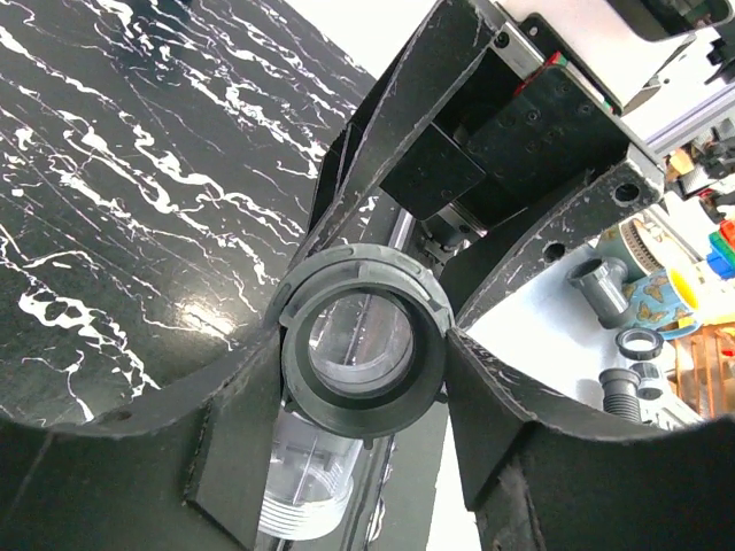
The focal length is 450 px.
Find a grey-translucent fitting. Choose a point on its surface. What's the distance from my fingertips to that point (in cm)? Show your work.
Where the fingertips would meet: at (363, 337), depth ~ 14.9 cm
Grey-translucent fitting: at (356, 381), depth ~ 16.0 cm
Forward = object depth - fingertip depth = 16.0 - 14.9 = 1.1 cm
Right of the fingertips ~ -0.3 cm
Down from the fingertips ~ 1.7 cm
Total distance = sqrt(forward**2 + right**2 + down**2) = sqrt(1.1**2 + (-0.3)**2 + 1.7**2) = 2.0 cm
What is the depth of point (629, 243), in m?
0.801
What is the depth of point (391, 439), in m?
0.410
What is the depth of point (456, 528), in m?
0.407
